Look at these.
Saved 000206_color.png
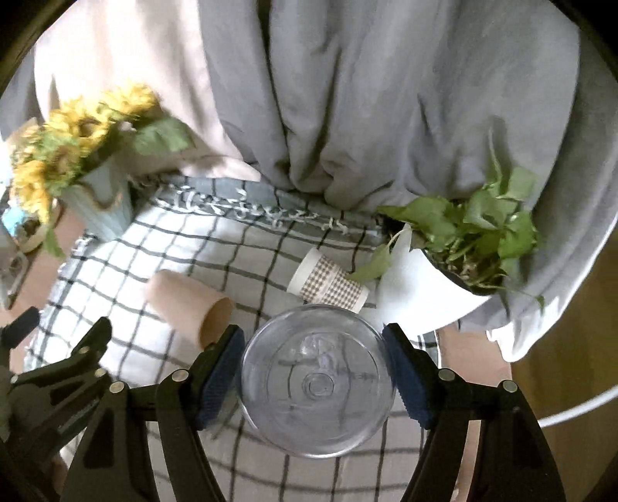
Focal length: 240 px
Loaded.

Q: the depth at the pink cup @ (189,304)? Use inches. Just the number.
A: 8.6
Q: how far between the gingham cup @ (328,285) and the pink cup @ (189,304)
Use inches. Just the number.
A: 6.2
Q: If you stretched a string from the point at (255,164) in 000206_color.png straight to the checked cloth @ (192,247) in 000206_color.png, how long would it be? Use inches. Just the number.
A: 7.3
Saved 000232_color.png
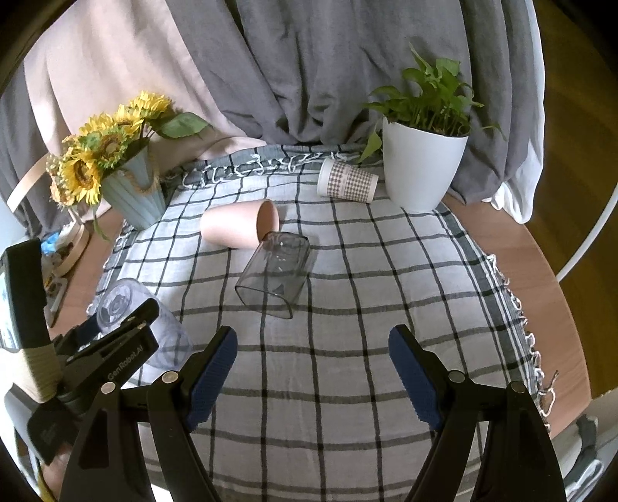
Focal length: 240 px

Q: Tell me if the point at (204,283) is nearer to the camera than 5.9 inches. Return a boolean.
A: false
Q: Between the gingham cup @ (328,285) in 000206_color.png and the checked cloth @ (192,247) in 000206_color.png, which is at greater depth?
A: checked cloth
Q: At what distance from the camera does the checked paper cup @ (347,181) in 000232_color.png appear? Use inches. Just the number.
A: 14.2
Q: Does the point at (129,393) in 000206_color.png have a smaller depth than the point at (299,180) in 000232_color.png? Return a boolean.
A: true
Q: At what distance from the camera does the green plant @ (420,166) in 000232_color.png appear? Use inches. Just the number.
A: 11.8
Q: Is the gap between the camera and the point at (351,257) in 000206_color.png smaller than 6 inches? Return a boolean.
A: false
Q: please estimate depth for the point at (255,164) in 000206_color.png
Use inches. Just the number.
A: 15.8
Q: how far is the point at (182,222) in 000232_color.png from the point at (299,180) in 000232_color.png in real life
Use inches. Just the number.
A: 9.7
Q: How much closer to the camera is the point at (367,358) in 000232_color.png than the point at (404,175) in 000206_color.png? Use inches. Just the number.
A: 2.4
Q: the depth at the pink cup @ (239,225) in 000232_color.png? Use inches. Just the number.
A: 11.9
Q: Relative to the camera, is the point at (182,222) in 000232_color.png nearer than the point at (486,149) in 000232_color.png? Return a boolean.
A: false
